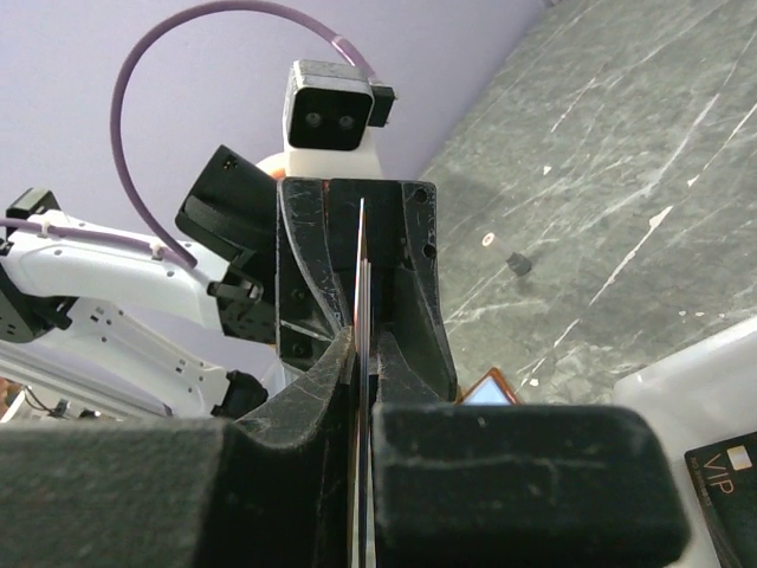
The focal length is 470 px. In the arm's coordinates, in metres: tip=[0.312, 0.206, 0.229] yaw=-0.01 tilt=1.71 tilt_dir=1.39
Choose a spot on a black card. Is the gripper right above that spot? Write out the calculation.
Black card: at (724, 466)
Where the gripper would land: (704, 531)
Error right in the image ≈ 0.026 m
Error up in the image ≈ 0.021 m
Image right, in the arm's axes = (cos(yaw), sin(yaw)) = (cos(-0.01), sin(-0.01)) = (1.000, -0.010)
Image up, in the arm's axes = (-sin(yaw), cos(yaw)) = (0.010, 1.000)
Move = error right × image right + error up × image up = 0.026 × (1.000, -0.010) + 0.021 × (0.010, 1.000) = (0.026, 0.021) m
New position = tip + move = (0.312, 0.206) + (0.026, 0.021) = (0.338, 0.227) m
Distance to move = √(0.026² + 0.021²) = 0.033 m
Lined up (within 0.02 m)? 0.033 ≥ 0.02, so no
